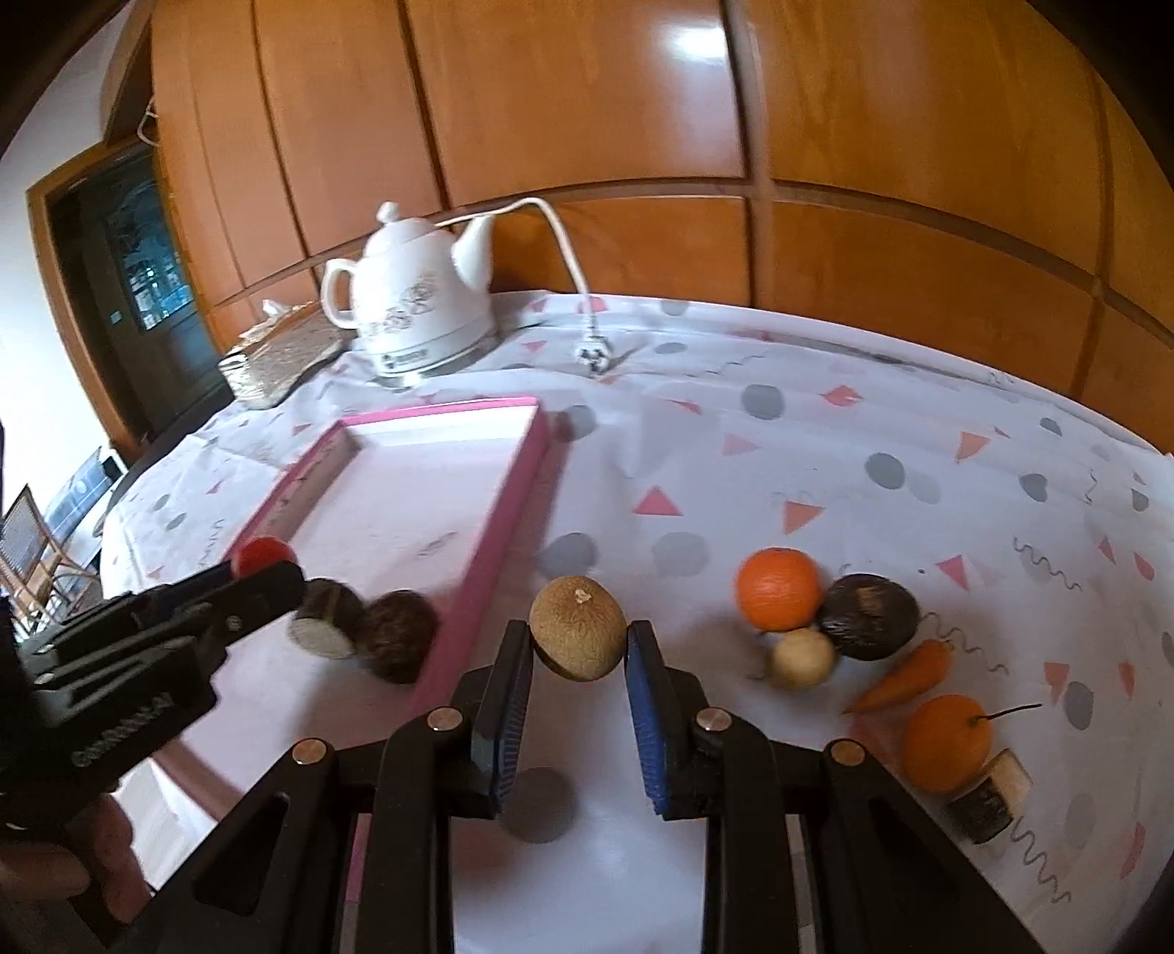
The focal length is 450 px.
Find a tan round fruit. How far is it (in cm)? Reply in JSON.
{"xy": [578, 638], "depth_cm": 10.6}
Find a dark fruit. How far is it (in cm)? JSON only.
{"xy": [870, 616], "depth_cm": 15.2}
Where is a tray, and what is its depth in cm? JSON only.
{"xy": [514, 498], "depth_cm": 24.2}
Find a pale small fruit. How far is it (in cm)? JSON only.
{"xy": [802, 657], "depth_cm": 15.1}
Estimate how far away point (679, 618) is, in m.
0.193
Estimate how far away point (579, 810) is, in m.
0.136
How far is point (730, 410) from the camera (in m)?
0.300
